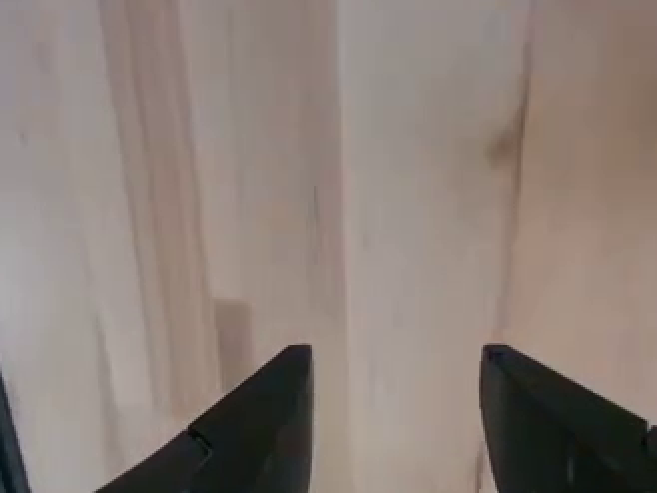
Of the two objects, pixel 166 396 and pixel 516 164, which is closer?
pixel 516 164

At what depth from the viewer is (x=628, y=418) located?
78 mm

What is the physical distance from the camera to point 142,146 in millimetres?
193

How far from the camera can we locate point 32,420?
0.829 ft

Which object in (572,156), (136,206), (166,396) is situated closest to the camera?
(572,156)

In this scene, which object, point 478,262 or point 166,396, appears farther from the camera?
point 166,396

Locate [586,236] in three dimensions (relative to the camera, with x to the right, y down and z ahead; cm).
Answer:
(6.2, -0.2, 15.5)

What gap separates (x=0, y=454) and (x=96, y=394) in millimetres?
69

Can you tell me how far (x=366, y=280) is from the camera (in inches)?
7.09

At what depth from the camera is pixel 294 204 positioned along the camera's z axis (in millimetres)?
181

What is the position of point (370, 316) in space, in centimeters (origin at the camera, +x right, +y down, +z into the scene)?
(1.2, 2.0, 18.3)

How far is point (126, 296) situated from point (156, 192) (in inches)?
1.56

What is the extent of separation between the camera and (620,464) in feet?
0.22

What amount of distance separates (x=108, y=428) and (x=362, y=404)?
10.3 cm

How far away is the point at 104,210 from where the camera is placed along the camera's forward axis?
0.21 metres

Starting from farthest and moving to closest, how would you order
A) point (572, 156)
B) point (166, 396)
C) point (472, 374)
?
point (166, 396) > point (472, 374) > point (572, 156)

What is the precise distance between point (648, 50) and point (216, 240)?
0.403ft

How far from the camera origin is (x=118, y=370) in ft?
0.74

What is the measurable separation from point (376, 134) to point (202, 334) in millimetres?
87

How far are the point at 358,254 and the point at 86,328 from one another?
106mm

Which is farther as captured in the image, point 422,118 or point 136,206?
point 136,206

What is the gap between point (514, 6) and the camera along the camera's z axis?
0.15 m

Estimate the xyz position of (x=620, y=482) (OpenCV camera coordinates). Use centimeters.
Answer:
(3.0, 2.5, 6.5)
